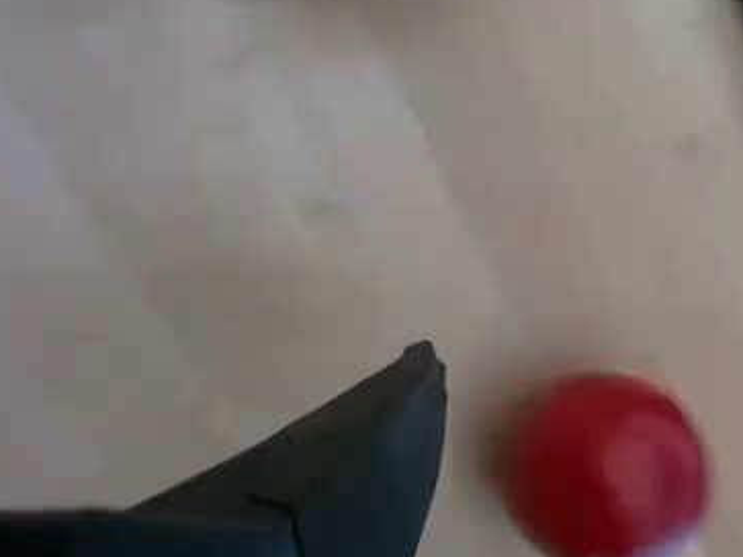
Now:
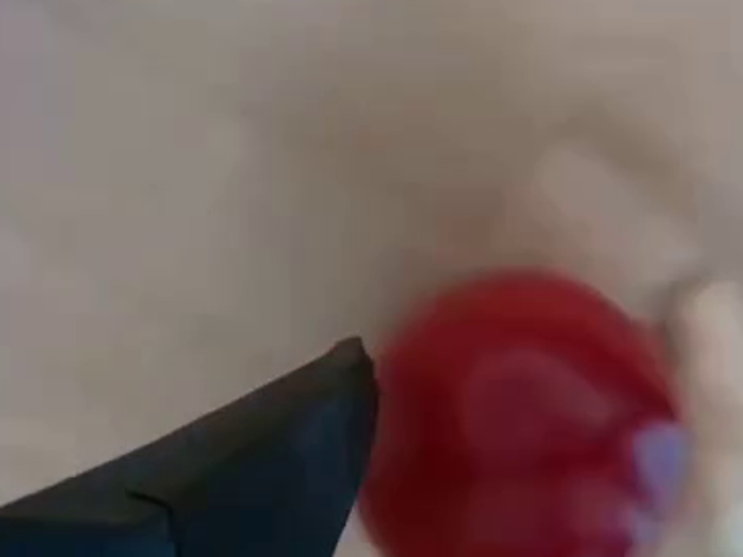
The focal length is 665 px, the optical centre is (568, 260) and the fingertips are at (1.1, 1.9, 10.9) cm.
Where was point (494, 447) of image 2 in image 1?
[627, 475]
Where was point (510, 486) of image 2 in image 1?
[642, 499]
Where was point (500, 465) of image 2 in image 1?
[634, 486]
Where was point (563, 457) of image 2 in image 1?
[675, 479]
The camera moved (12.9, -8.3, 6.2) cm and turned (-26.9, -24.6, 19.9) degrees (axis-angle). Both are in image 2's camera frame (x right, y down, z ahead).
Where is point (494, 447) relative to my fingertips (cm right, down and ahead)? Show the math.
Match in image 1: (627, 475)
Lens distortion: small
Without the rotation = (627, 475) rotated by (26.9, 24.6, -19.9) degrees = (964, 71)
Parallax in x = 964 - 494 = 470 px
Pixels from centre = 964 - 568 = 396 px
Depth = (focal length * move right - pixels from centre * move ahead) / parallax = (665 * 12.9 - 396 * 6.2) / 470 = (8578.5 - 2455.2) / 470 = 6123.3 / 470 = 13.0 cm
Right of the camera = (x - centre x) * depth / focal length = (494 - 568) * 13.0 / 665 = -1.4 cm
Down from the camera = (y - centre y) * depth / focal length = (447 - 260) * 13.0 / 665 = 3.7 cm
From the fingertips = (right, down, depth) - fingertips = (-1.4, 3.7, 13.0) - (1.1, 1.9, 10.9) = (-2.5, 1.8, 2.1) cm
If I closed now, would that point be between the fingertips? no
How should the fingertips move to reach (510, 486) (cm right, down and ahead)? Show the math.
Match in image 1: (642, 499)
Lens distortion: small
Without the rotation = (642, 499) rotated by (26.9, 24.6, -19.9) degrees = (989, 91)
Parallax in x = 989 - 510 = 479 px
Pixels from centre = 989 - 568 = 421 px
Depth = (focal length * move right - pixels from centre * move ahead) / parallax = (665 * 12.9 - 421 * 6.2) / 479 = (8578.5 - 2610.2) / 479 = 5968.3 / 479 = 12.5 cm
Right of the camera = (x - centre x) * depth / focal length = (510 - 568) * 12.5 / 665 = -1.1 cm
Down from the camera = (y - centre y) * depth / focal length = (486 - 260) * 12.5 / 665 = 4.2 cm
From the fingertips = (right, down, depth) - fingertips = (-1.1, 4.2, 12.5) - (1.1, 1.9, 10.9) = (-2.2, 2.3, 1.6) cm
If I closed now, would that point be between the fingertips? no
